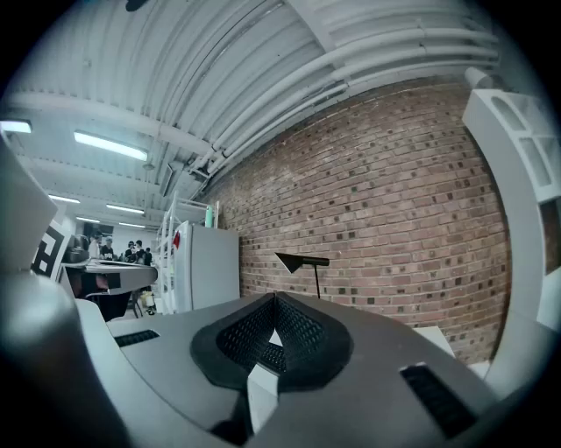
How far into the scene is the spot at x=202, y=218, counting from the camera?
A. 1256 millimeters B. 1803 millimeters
B

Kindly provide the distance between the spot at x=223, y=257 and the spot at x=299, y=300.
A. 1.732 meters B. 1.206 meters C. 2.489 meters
B

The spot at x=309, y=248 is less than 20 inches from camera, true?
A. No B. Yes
A

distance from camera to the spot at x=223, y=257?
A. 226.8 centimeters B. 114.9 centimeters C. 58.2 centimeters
B

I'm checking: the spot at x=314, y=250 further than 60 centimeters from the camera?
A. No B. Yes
B

